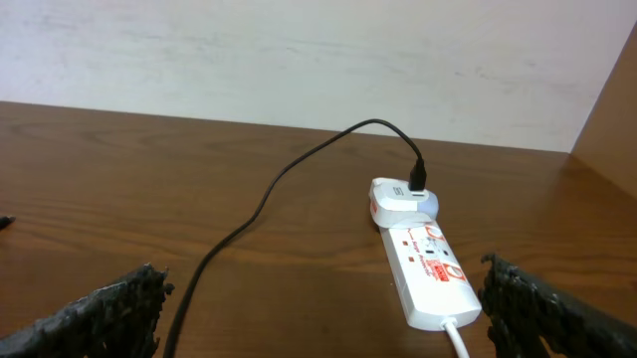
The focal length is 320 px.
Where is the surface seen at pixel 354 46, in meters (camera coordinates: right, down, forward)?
(0.068, -0.225, 0.554)

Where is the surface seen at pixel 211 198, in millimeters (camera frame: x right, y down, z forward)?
(-129, 26, 403)

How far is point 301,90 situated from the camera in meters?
0.591

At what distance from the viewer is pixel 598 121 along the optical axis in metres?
0.603

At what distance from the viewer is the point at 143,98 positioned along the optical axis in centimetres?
59.1

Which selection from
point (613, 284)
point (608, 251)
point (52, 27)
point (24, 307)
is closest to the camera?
point (24, 307)

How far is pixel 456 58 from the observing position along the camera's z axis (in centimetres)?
56.7

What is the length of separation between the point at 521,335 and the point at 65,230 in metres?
0.402

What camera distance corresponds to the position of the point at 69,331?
62mm

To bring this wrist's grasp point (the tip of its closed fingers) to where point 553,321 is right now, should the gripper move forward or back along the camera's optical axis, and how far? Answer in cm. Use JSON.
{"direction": "back", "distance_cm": 2.6}

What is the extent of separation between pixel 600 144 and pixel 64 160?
35.22 inches

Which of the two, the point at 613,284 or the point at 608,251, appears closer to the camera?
the point at 613,284

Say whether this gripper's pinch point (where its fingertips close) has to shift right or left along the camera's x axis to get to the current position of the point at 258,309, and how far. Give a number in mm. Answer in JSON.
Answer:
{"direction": "left", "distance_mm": 48}

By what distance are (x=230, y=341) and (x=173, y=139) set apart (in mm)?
380

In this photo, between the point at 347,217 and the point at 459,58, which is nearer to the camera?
the point at 347,217

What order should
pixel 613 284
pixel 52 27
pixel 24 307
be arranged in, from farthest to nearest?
1. pixel 52 27
2. pixel 613 284
3. pixel 24 307

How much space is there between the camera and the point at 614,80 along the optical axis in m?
0.575

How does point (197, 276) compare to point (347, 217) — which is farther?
point (347, 217)

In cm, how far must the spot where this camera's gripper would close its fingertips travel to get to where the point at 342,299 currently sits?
21.1

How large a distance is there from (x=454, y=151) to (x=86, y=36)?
67.5 cm

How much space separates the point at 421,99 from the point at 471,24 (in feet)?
0.474

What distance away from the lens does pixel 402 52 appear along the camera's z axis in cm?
56.0

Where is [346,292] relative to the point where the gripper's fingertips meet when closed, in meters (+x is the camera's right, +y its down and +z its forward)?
(0.029, 0.072, 0.202)

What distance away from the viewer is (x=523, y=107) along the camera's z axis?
0.615 metres

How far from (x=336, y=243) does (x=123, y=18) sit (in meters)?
0.501

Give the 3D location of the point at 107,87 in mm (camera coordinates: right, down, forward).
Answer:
(-375, -164, 579)

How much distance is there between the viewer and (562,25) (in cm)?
54.1
